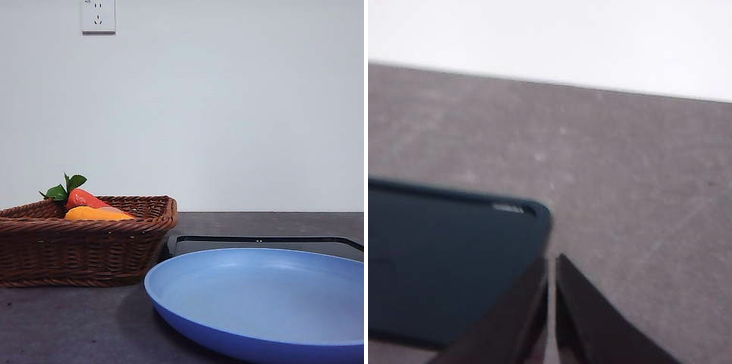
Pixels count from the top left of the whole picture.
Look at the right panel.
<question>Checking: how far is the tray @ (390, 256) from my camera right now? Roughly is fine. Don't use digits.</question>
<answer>three hundred twenty-four millimetres</answer>
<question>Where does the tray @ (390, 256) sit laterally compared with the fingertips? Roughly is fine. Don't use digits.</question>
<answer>left by one hundred twenty millimetres</answer>
